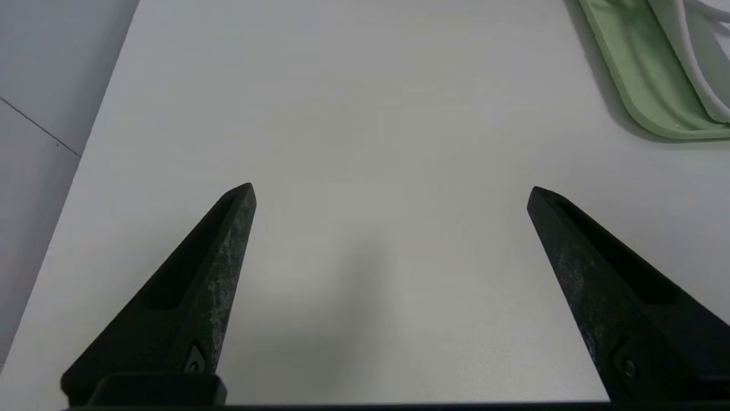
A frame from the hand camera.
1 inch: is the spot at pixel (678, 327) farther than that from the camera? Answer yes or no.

yes

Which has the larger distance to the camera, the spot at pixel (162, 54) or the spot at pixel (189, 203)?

the spot at pixel (162, 54)

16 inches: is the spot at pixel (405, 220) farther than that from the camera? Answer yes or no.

no

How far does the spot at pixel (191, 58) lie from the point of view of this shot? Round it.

13 inches

